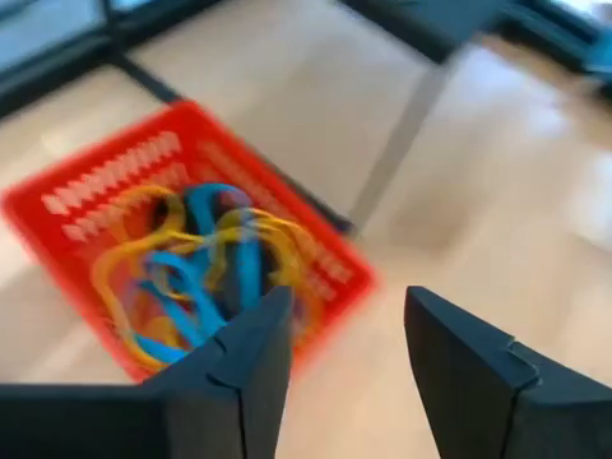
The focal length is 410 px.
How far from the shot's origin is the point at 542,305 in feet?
0.92

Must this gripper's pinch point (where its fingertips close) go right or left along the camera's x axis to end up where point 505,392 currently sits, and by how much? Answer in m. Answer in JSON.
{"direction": "right", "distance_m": 0.018}

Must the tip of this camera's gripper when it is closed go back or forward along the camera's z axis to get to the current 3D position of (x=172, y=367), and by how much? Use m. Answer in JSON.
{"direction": "back", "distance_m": 0.045}

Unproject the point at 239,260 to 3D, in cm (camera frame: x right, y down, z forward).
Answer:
(-3.3, 1.5, 20.5)

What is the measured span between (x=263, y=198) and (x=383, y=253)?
3.77 inches

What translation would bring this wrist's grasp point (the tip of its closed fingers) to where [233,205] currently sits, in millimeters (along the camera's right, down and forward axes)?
(-50, -33, 114)

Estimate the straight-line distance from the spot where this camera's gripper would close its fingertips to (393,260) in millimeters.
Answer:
174

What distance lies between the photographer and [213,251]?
0.21 metres

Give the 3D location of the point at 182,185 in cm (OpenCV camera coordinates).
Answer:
(-7.9, -2.8, 26.7)

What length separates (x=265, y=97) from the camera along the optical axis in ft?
1.08

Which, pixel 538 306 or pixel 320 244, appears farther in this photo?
pixel 538 306

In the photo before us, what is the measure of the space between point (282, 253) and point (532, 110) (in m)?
0.30

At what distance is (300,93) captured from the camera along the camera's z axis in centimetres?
33.7

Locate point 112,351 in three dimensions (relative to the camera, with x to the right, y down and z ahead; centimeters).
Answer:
(-7.8, 4.9, 16.7)

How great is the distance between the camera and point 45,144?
0.27 metres

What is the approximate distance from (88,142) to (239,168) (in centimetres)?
12.2

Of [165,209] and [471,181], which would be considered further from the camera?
[471,181]

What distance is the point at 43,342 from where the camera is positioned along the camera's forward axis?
0.21 metres

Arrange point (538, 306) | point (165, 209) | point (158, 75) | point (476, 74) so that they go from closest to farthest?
point (165, 209) < point (538, 306) < point (158, 75) < point (476, 74)

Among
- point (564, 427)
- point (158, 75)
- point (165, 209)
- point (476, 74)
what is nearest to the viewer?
point (564, 427)

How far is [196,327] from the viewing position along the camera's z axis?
0.677 feet

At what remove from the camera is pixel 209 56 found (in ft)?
1.11

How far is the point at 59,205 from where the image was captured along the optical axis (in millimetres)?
214

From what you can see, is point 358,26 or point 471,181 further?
point 358,26

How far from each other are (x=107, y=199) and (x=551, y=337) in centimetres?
29.1

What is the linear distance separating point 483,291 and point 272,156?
6.89 inches

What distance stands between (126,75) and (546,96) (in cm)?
37.8
